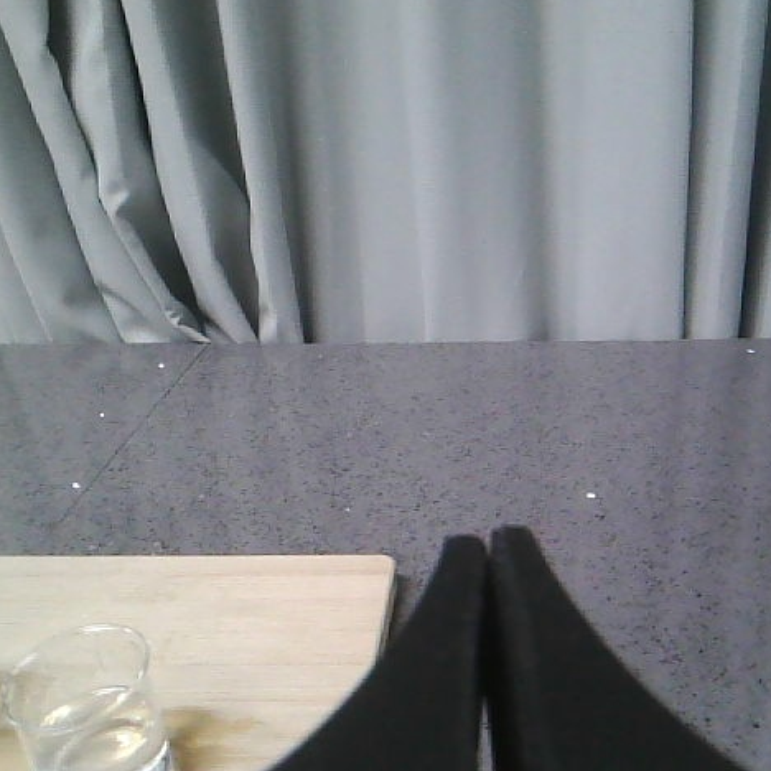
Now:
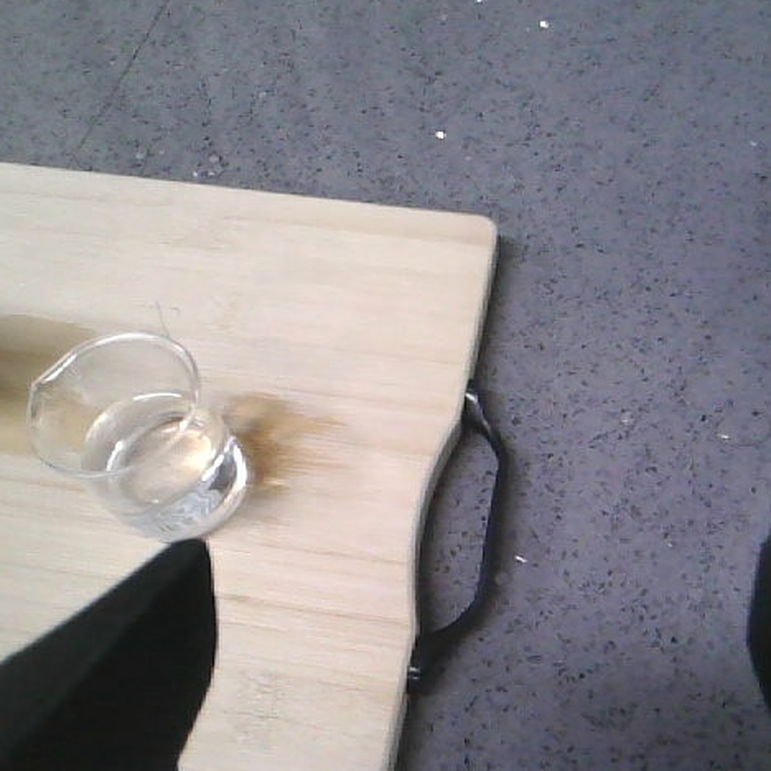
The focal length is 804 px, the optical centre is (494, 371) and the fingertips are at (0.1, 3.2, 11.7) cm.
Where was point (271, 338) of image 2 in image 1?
[200, 662]
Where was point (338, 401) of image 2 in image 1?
[257, 704]
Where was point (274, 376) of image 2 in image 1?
[201, 691]
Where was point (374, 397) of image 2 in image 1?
[289, 698]
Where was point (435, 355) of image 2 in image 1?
[343, 659]
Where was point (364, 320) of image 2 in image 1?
[283, 639]
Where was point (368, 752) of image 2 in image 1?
out of view
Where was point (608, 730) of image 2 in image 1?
out of view
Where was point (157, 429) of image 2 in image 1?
[103, 724]
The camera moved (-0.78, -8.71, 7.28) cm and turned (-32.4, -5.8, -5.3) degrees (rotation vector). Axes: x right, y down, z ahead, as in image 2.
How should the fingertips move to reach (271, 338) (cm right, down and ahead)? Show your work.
Same point in image 1: (200, 662)
Lens distortion: small
Corrected for the turn = (200, 662) rotated by (32.4, 5.8, 5.3) degrees = (295, 168)
Shift in y = 168 - 338 = -170 px
Pixels from centre = 168 - 371 = -203 px
Depth = (focal length * move down - pixels from centre * move ahead) / shift = (804 * (-8.71) - (-203) * 7.28) / (-170) = (-7002.84 - (-1477.84)) / (-170) = -5525 / (-170) = 32.5 cm
Right of the camera = (x - centre x) * depth / focal length = (271 - 494) * 32.5 / 804 = -9.0 cm
Down from the camera = (y - centre y) * depth / focal length = (338 - 371) * 32.5 / 804 = -1.3 cm
Offset = (right, down, depth) - fingertips = (-9.0, -1.3, 32.5) - (0.1, 3.2, 11.7) = (-9.1, -4.5, 20.8) cm
If I closed now, would that point be between the fingertips? no
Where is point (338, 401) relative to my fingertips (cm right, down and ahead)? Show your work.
Same point in image 1: (257, 704)
Lens distortion: small
Corrected for the turn = (257, 704) rotated by (32.4, 5.8, 5.3) degrees = (349, 211)
Shift in y = 211 - 401 = -190 px
Pixels from centre = 211 - 371 = -160 px
Depth = (focal length * move down - pixels from centre * move ahead) / shift = (804 * (-8.71) - (-160) * 7.28) / (-190) = (-7002.84 - (-1164.8)) / (-190) = -5838.04 / (-190) = 30.7 cm
Right of the camera = (x - centre x) * depth / focal length = (338 - 494) * 30.7 / 804 = -6.0 cm
Down from the camera = (y - centre y) * depth / focal length = (401 - 371) * 30.7 / 804 = 1.1 cm
Offset = (right, down, depth) - fingertips = (-6.0, 1.1, 30.7) - (0.1, 3.2, 11.7) = (-6.1, -2.1, 19.0) cm
If I closed now, would that point be between the fingertips? no
